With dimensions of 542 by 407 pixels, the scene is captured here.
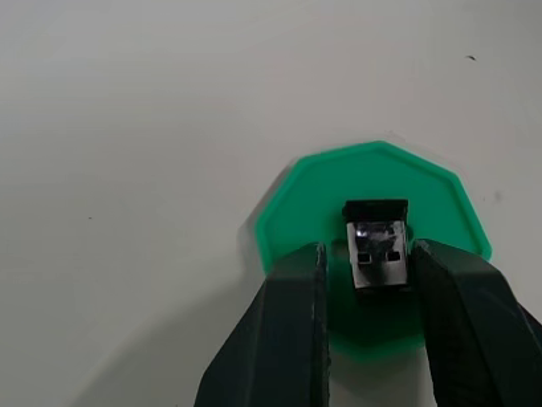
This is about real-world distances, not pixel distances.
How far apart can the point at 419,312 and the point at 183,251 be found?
50 mm

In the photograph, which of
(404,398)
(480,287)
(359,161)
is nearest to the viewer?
(480,287)

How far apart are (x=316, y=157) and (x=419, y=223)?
0.028 m

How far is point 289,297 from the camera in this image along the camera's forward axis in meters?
0.075

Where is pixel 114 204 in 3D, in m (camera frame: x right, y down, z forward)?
(-0.035, 0.000, 0.120)

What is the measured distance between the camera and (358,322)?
100 millimetres

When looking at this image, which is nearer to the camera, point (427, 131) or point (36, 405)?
point (36, 405)

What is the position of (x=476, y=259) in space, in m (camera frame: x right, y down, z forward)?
(0.034, 0.009, 0.083)

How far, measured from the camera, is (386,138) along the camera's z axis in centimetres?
12.3

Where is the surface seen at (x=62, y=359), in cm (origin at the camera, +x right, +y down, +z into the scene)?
(-4.0, 3.0, 10.4)

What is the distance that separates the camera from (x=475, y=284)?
0.074 m

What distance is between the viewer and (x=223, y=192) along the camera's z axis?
11.9 centimetres

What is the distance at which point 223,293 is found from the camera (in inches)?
4.25

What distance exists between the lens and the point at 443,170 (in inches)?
4.56

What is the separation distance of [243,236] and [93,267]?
32 millimetres

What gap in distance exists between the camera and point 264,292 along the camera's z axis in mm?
77

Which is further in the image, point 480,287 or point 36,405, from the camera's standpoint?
point 36,405

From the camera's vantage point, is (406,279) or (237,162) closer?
(406,279)

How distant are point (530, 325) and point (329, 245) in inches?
1.92

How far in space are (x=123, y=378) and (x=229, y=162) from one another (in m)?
0.051

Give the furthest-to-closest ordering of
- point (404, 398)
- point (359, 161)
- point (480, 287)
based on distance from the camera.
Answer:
point (359, 161) > point (404, 398) > point (480, 287)

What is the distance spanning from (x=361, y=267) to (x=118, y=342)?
5.0cm

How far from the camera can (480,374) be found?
0.063 metres
